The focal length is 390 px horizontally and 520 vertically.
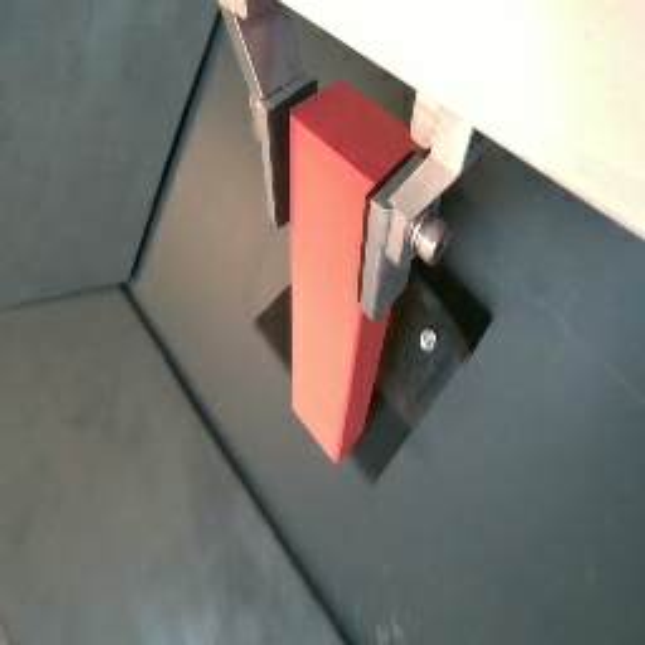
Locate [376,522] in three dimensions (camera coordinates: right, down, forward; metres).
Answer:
(0.047, 0.115, 0.301)

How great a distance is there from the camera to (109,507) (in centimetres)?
34.9

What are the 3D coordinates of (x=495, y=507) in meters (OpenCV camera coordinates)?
(0.117, 0.091, 0.255)

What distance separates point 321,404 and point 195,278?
20.1 cm

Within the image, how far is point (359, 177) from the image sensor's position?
11.4cm

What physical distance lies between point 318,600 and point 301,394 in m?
0.18

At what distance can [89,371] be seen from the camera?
38.8 cm

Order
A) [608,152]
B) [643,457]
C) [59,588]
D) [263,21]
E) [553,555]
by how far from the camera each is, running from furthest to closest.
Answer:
[59,588] → [553,555] → [643,457] → [263,21] → [608,152]

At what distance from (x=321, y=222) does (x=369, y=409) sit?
0.16 metres

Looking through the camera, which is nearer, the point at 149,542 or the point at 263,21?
the point at 263,21

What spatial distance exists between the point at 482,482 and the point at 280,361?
149 millimetres

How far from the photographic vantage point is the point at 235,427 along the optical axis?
365 millimetres

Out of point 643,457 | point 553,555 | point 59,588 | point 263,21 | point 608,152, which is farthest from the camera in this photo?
point 59,588

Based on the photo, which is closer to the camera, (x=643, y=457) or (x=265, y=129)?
(x=265, y=129)

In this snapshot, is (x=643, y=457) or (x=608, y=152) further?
(x=643, y=457)

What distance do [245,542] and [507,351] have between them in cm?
24.4

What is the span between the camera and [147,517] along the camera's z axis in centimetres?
34.7

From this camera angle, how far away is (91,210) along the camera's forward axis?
0.37 meters

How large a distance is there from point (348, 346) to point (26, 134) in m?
0.34

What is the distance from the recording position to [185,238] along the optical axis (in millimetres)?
366

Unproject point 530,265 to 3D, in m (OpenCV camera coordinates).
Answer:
(0.125, -0.025, 0.227)

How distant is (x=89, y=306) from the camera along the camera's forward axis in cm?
41.1

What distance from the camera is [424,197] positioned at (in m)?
0.10
